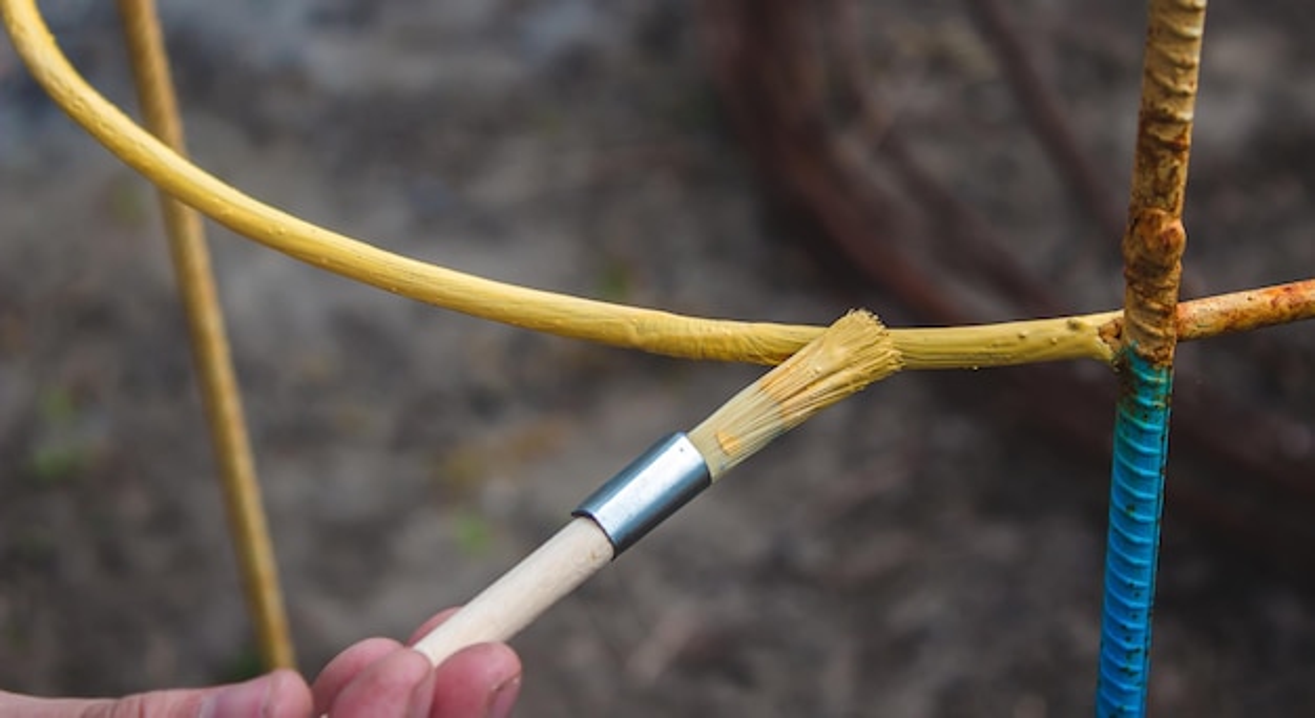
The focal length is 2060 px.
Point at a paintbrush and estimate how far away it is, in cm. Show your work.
Pixel: (673, 479)
Endpoints: (429, 656), (883, 328)
Size in pixels = √((883 - 429)² + (656 - 328)²) = 560 px
True size ≈ 11.4 cm
Distance from the camera = focal length · true size / size in pixels = 2060 · 11.4 / 560 = 41.9 cm
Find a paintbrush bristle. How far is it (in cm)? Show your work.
Pixel: (797, 389)
Endpoints: (702, 454), (889, 332)
Size in pixels = √((889 - 702)² + (454 - 332)²) = 223 px
True size ≈ 4.6 cm
Distance from the camera = focal length · true size / size in pixels = 2060 · 4.6 / 223 = 42.5 cm
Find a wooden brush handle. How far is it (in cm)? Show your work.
Pixel: (524, 590)
Endpoints: (427, 656), (606, 534)
Size in pixels = √((606 - 427)² + (656 - 534)²) = 217 px
True size ≈ 4.4 cm
Distance from the camera = focal length · true size / size in pixels = 2060 · 4.4 / 217 = 41.8 cm
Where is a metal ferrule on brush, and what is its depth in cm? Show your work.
Pixel: (648, 492)
Endpoints: (599, 525), (698, 452)
Size in pixels = √((698 - 599)² + (525 - 452)²) = 123 px
True size ≈ 2.5 cm
Distance from the camera = focal length · true size / size in pixels = 2060 · 2.5 / 123 = 41.9 cm
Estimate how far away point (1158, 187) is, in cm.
37.9
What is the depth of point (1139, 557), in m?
0.410
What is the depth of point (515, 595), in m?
0.414
